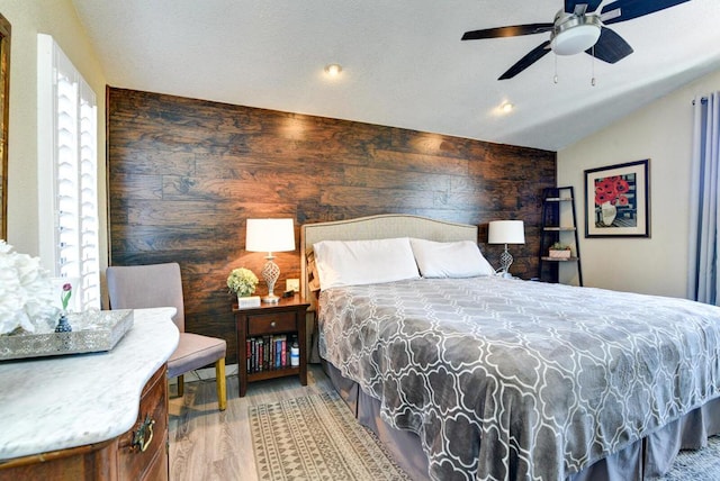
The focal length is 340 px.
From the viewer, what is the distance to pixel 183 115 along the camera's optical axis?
2873mm

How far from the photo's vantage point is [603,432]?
1.33m

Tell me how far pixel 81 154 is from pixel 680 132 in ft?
17.6

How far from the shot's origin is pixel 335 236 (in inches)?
132

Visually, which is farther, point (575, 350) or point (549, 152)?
point (549, 152)

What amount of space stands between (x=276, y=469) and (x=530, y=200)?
447 cm

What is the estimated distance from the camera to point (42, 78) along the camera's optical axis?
1370mm

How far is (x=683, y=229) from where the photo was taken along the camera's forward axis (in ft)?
12.0

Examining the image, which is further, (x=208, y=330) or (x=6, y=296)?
(x=208, y=330)

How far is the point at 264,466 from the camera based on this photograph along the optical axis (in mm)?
1808

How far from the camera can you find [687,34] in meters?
2.81

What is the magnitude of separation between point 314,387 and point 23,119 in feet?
7.92

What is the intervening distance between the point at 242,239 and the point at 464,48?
2470 millimetres

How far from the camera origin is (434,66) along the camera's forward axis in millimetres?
2844

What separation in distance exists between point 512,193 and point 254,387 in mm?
3932

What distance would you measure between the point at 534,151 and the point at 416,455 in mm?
4480

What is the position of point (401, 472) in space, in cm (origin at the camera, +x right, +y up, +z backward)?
(22, -122, -176)

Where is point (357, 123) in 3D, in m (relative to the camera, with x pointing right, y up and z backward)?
(-0.03, 1.26, -3.58)

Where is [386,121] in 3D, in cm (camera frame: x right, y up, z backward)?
(29, 130, -366)

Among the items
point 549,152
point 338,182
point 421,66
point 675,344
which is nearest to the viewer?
point 675,344

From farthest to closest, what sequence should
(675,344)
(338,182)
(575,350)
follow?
1. (338,182)
2. (675,344)
3. (575,350)

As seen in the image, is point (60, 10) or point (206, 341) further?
point (206, 341)

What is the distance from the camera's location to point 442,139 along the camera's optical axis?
4102mm
